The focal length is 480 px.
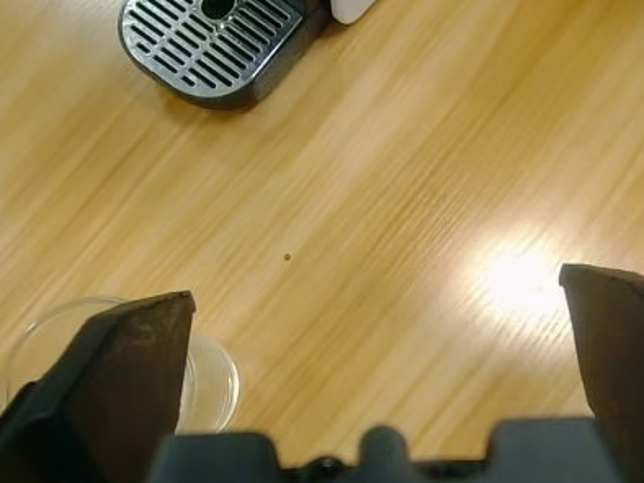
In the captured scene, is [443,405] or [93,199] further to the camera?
[93,199]

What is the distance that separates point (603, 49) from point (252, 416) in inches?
11.83

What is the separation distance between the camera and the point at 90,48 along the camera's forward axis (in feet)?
1.05

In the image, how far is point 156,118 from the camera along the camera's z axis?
0.31m

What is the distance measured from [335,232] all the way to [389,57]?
0.11 metres

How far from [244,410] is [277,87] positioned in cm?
18.7

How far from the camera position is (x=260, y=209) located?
28.8cm

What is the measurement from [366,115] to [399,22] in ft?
0.20

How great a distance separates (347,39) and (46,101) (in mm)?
178

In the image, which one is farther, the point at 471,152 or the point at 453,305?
the point at 471,152

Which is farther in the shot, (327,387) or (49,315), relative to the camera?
(49,315)

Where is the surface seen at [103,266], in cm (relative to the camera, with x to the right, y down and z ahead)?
(-12.0, 1.5, 28.4)

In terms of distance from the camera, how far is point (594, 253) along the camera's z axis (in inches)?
10.57

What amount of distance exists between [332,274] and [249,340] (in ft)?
0.19

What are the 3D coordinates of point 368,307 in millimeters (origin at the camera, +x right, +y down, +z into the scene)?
(26, 37, 269)

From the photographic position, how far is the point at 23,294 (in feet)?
0.93

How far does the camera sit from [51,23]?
326 mm

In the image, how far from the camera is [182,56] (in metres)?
0.29

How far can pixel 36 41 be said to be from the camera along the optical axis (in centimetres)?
32.4

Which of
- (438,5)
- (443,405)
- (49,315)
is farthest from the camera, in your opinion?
(438,5)

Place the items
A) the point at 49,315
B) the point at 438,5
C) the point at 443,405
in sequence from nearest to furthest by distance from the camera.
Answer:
the point at 443,405 → the point at 49,315 → the point at 438,5

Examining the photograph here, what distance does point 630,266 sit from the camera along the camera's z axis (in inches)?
10.44

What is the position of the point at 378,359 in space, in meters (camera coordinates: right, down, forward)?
(0.031, 0.065, 0.261)
